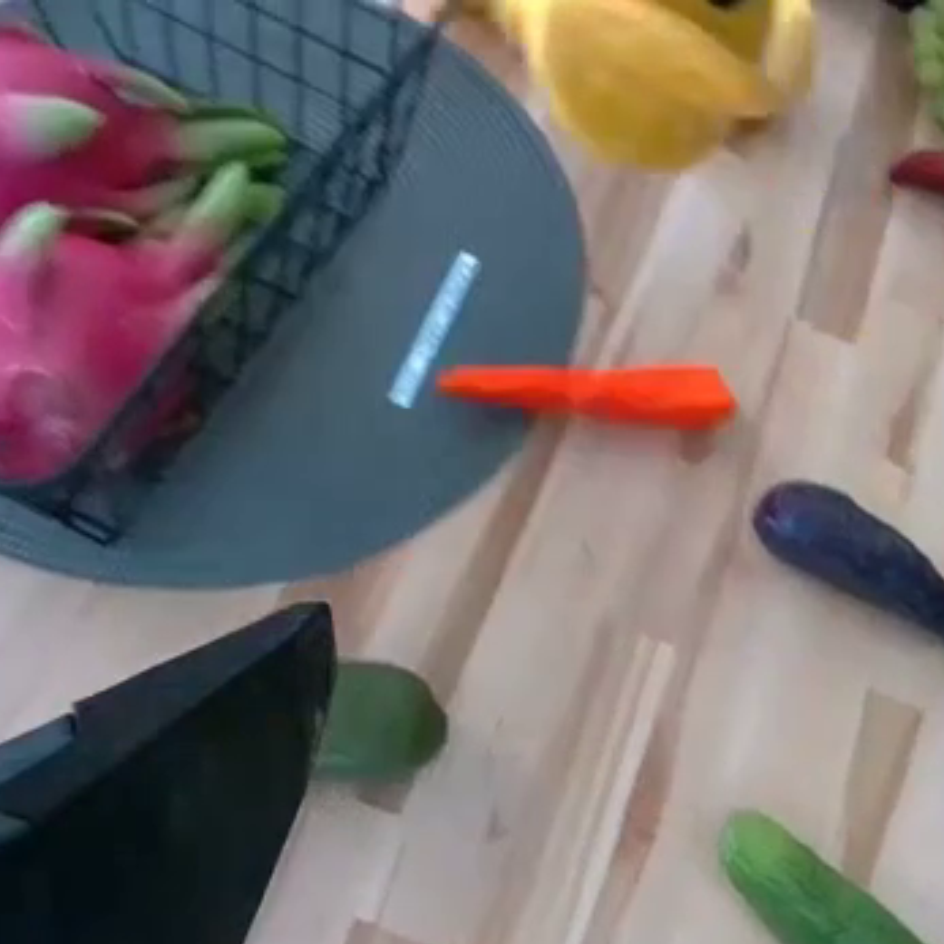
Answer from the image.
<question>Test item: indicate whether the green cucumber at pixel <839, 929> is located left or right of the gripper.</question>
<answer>Right, that's it.</answer>
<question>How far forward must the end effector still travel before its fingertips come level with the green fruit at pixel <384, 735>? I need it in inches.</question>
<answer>Something like 7.3 in.</answer>
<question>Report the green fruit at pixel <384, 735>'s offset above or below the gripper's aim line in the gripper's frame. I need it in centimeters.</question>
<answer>Move 14.2 cm down.</answer>
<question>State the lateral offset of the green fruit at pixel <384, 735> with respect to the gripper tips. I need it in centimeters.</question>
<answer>Maybe 9.1 cm left.</answer>
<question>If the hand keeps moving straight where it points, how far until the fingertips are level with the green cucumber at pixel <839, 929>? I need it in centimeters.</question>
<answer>That'd be 17.5 cm.</answer>
